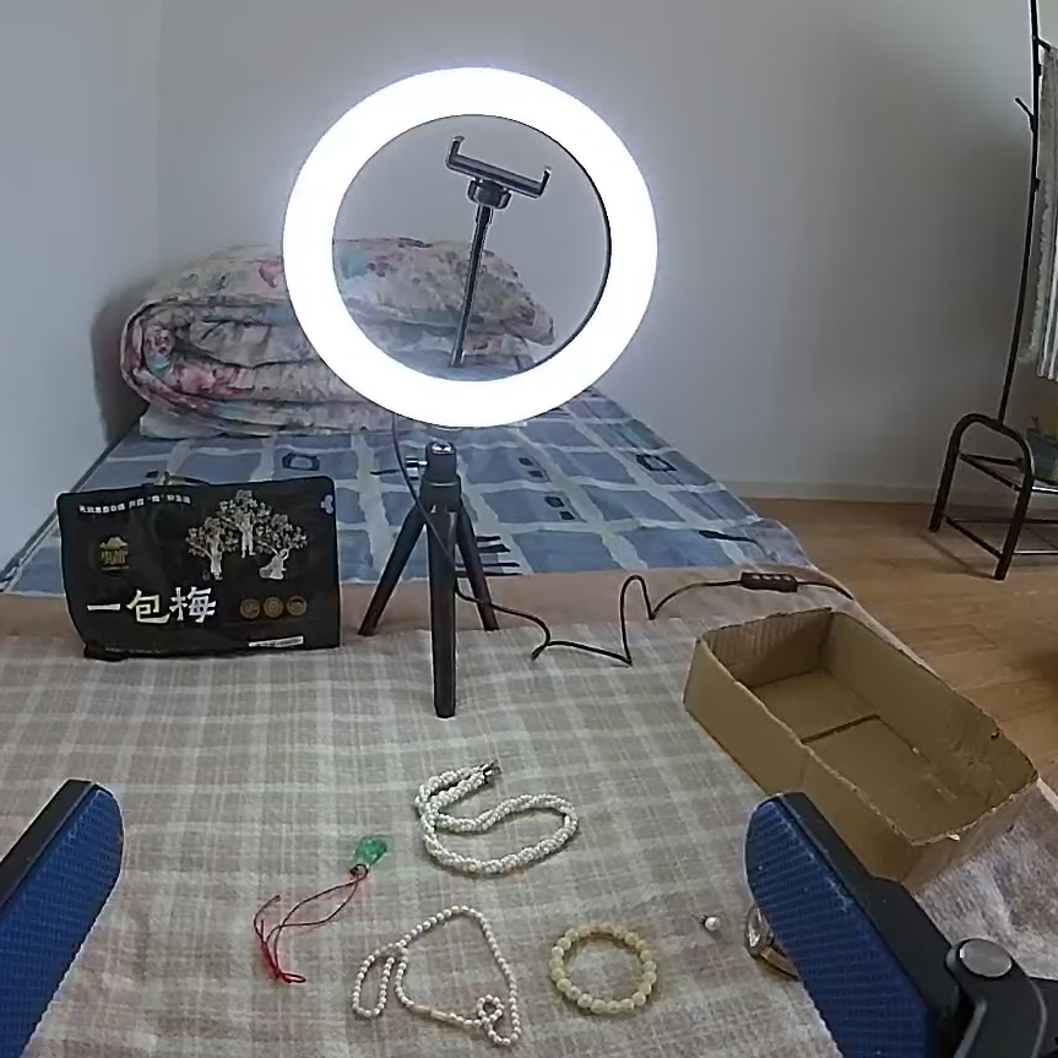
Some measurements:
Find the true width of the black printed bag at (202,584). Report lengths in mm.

Best guess: 146 millimeters.

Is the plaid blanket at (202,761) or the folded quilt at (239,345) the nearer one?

The plaid blanket is closer to the camera.

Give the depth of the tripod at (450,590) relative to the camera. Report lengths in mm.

Its depth is about 580 millimeters.

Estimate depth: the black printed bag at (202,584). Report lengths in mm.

About 606 millimeters from the camera.

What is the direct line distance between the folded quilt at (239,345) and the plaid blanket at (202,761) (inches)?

Approximately 34.4 inches.

